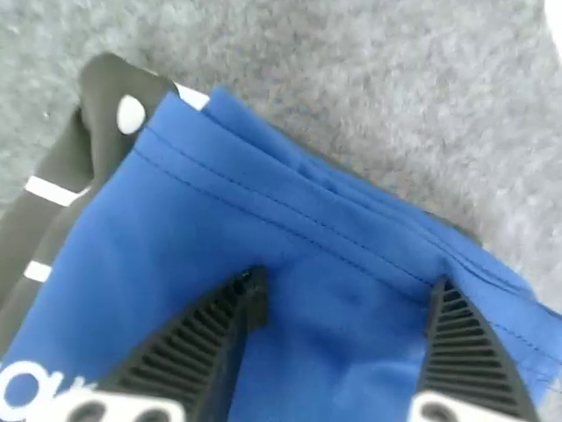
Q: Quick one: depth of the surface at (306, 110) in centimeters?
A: 14.9 centimeters
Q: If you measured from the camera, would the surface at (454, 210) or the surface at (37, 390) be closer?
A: the surface at (37, 390)
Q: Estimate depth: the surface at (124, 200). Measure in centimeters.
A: 11.5 centimeters
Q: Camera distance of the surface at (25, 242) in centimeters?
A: 11.8 centimeters
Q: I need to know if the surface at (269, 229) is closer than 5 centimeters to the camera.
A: no
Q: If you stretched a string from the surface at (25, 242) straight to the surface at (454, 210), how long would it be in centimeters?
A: 15.3 centimeters
